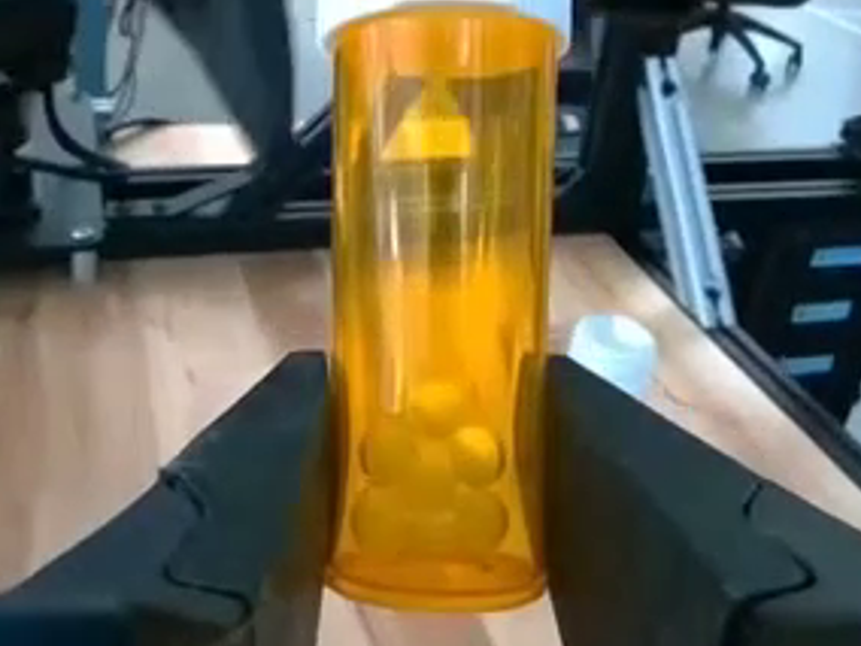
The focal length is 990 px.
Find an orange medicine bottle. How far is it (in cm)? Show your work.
Pixel: (441, 10)
Edge pixels: (335, 275), (547, 275)
Span in pixels = 547 - 335 = 212 px
Actual span ≈ 2.1 cm
Distance from the camera = focal length × actual span / span in pixels = 990 × 2.1 / 212 = 9.8 cm
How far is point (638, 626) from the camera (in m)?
0.07
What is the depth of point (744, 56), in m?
3.80
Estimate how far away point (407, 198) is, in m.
0.09
